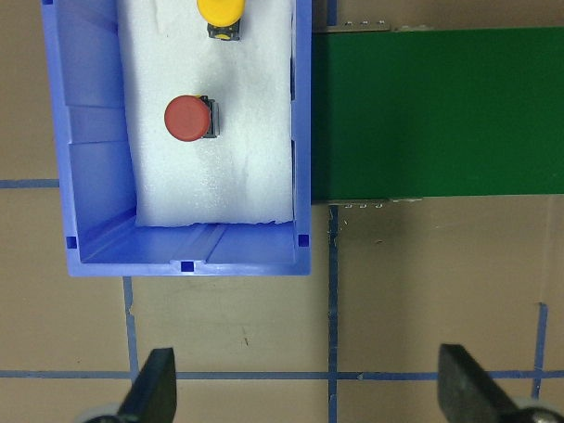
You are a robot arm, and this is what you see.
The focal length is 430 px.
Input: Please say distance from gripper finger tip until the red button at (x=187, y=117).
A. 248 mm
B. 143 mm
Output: A
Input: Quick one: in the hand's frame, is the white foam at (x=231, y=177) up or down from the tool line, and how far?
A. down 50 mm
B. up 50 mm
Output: B
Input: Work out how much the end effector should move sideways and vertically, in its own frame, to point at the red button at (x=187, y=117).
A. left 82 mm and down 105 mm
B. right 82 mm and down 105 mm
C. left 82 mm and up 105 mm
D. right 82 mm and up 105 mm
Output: C
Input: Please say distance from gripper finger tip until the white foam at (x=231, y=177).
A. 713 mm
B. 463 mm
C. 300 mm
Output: C
